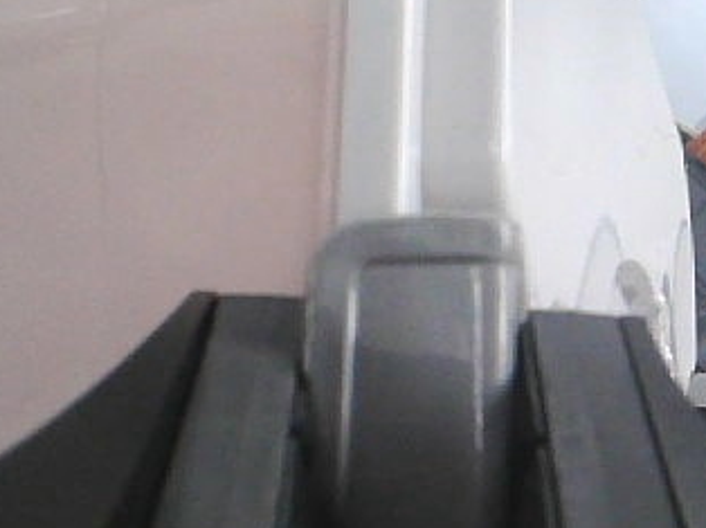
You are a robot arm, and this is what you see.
Of the two, the spot at pixel (x=163, y=88) and the spot at pixel (x=304, y=394), which is closest to the camera?
the spot at pixel (x=304, y=394)
How far does the camera sit from the white bin at (x=32, y=153)?
about 14.7 cm
Measure how far the white bin at (x=32, y=153) and the spot at pixel (x=554, y=472) are from each other.
about 9.0 cm
Does the spot at pixel (x=432, y=228) sit beyond the 30 cm mark from the camera? True or false?
false
Along the viewing direction, how far away is the spot at pixel (x=554, y=472)?
about 8.3 cm
What distance separates the spot at pixel (x=578, y=70) from the camera?
about 15.8 cm
